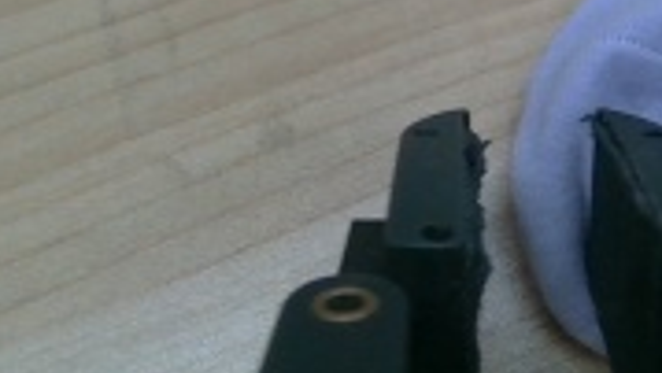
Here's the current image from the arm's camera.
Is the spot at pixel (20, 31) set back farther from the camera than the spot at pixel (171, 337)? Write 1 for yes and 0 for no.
1

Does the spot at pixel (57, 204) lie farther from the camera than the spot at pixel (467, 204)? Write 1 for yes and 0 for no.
1

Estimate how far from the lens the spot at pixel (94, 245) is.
12.3 centimeters

